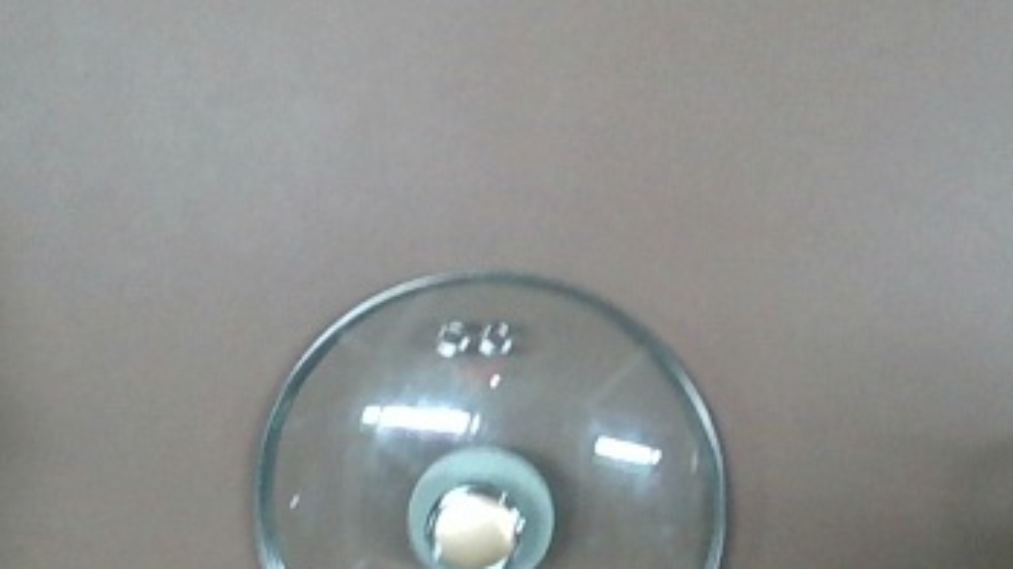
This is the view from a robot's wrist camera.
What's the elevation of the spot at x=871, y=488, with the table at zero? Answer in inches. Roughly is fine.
0
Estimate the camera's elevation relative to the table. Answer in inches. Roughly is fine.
22
